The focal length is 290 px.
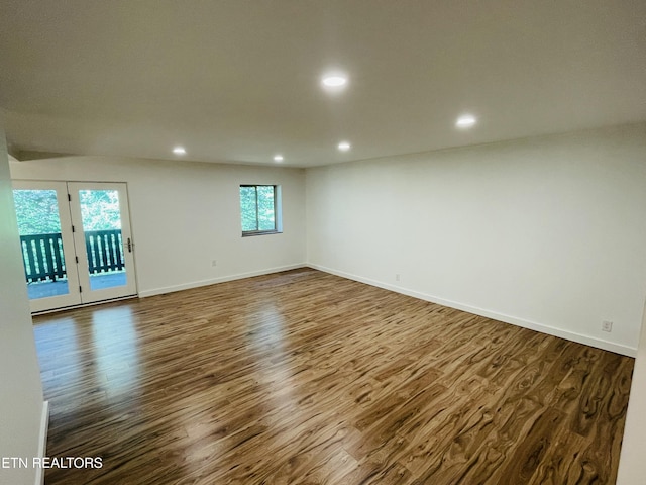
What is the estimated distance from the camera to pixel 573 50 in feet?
4.43

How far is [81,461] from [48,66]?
7.87ft

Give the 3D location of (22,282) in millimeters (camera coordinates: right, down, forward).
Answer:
(-2058, 273, 1982)

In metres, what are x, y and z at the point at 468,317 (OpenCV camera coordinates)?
(2.08, 1.07, 4.13)

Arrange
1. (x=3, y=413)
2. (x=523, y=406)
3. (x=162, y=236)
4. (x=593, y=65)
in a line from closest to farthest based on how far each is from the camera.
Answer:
(x=3, y=413), (x=593, y=65), (x=523, y=406), (x=162, y=236)

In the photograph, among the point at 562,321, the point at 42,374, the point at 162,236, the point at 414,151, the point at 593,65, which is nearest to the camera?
the point at 593,65

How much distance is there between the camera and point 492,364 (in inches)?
117

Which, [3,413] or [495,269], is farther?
[495,269]

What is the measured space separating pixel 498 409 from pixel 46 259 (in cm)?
600

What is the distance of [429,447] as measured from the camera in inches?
79.0

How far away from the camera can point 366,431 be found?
2.14 meters

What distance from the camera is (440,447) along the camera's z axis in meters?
2.00

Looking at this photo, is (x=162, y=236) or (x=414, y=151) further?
(x=162, y=236)

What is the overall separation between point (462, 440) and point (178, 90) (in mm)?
3064

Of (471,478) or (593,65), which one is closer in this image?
(593,65)

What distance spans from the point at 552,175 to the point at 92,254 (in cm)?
663

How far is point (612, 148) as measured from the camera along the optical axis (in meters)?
2.99

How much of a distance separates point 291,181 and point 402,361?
4914 millimetres

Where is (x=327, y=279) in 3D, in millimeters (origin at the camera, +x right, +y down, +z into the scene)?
(98, 792, 6215)

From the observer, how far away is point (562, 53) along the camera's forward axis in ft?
4.52

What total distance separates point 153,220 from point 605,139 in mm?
6348

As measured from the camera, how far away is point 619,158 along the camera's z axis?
296cm

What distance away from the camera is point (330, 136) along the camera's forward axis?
3293mm
